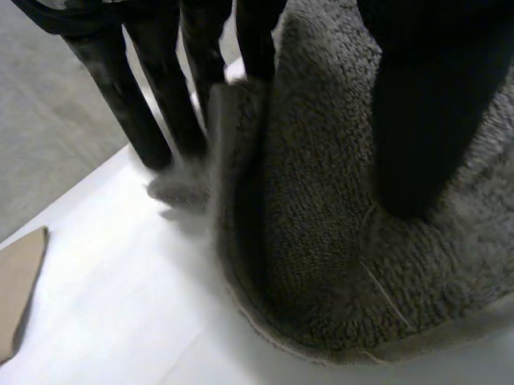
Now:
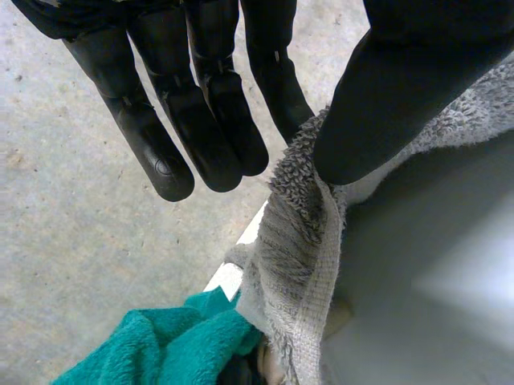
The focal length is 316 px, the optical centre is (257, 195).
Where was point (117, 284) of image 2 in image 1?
out of view
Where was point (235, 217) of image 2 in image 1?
[36, 191]
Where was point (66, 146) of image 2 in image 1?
out of view
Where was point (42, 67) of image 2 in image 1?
out of view
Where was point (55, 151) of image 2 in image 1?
out of view
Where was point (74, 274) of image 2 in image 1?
out of view
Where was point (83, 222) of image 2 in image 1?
out of view
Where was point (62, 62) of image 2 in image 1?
out of view
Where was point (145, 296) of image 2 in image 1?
out of view
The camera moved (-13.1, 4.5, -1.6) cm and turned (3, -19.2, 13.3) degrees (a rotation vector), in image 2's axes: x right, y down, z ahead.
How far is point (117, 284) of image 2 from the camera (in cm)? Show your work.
In image 1: out of view, so can't triangulate
Depth by eye ≈ 58.4 cm
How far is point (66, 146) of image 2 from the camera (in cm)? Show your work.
In image 1: out of view, so can't triangulate
Depth by eye ≈ 56.0 cm
